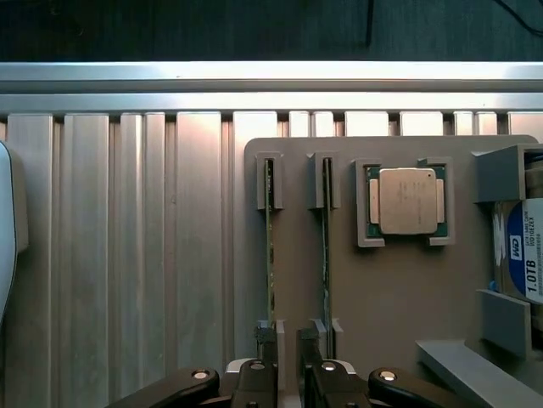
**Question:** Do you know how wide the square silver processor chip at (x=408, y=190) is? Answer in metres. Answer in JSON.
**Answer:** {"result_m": 0.039}

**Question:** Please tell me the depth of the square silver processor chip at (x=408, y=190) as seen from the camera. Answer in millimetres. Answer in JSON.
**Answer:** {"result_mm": 215}

